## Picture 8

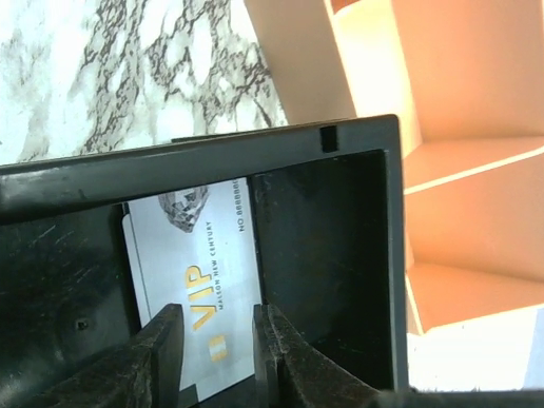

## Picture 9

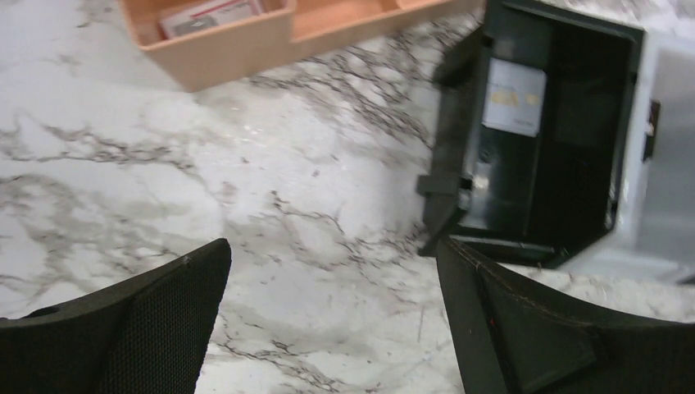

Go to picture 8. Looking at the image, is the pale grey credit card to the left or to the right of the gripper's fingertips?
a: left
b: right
a: left
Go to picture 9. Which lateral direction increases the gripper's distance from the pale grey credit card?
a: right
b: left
b: left
